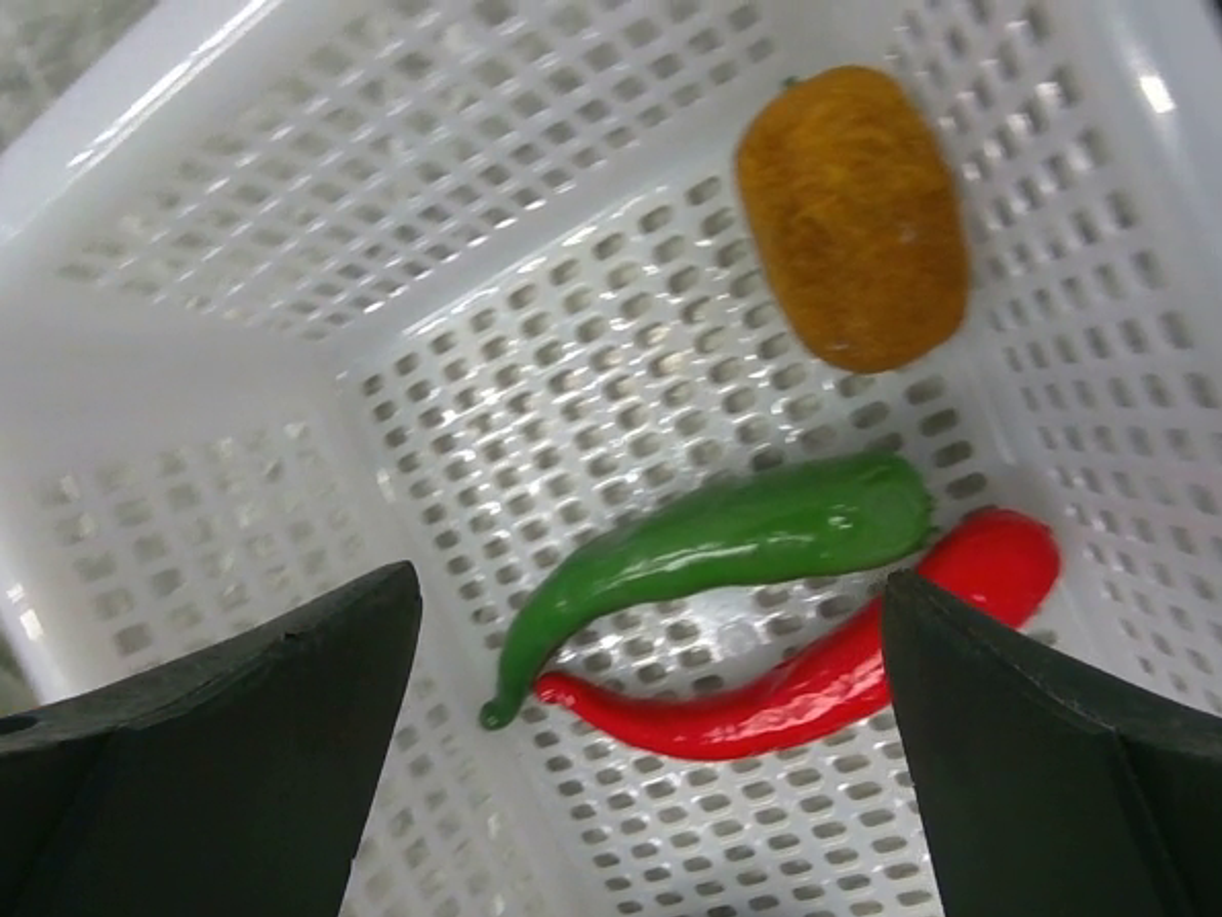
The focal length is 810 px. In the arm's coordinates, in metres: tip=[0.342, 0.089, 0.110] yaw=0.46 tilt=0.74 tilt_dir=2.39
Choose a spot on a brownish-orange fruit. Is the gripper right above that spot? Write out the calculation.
Brownish-orange fruit: pixel (845, 179)
Going straight down, the gripper lands at: (731, 514)
Offset right in the picture ≈ 0.030 m
Offset up in the picture ≈ 0.077 m
Picture right, in the arm's axes = (cos(yaw), sin(yaw)) = (cos(0.46), sin(0.46)) = (0.896, 0.444)
Picture up, in the arm's axes = (-sin(yaw), cos(yaw)) = (-0.444, 0.896)
Move = offset right · picture right + offset up · picture up = 0.030 · (0.896, 0.444) + 0.077 · (-0.444, 0.896) = (-0.007, 0.082) m
New position = tip + move = (0.342, 0.089) + (-0.007, 0.082) = (0.335, 0.171) m
Distance to move = √((-0.007)² + 0.082²) = 0.082 m
Lined up (within 0.02 m)? 0.082 ≥ 0.02, so no
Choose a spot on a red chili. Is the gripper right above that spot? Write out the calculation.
Red chili: pixel (995, 563)
Going straight down, the gripper lands at: (731, 514)
Offset right in the picture ≈ 0.065 m
Offset up in the picture ≈ -0.009 m
Picture right, in the arm's axes = (cos(yaw), sin(yaw)) = (cos(0.46), sin(0.46)) = (0.896, 0.444)
Picture up, in the arm's axes = (-sin(yaw), cos(yaw)) = (-0.444, 0.896)
Move = offset right · picture right + offset up · picture up = 0.065 · (0.896, 0.444) + (-0.009) · (-0.444, 0.896) = (0.062, 0.021) m
New position = tip + move = (0.342, 0.089) + (0.062, 0.021) = (0.404, 0.110) m
Distance to move = √(0.062² + 0.021²) = 0.065 m
Lined up (within 0.02 m)? 0.065 ≥ 0.02, so no
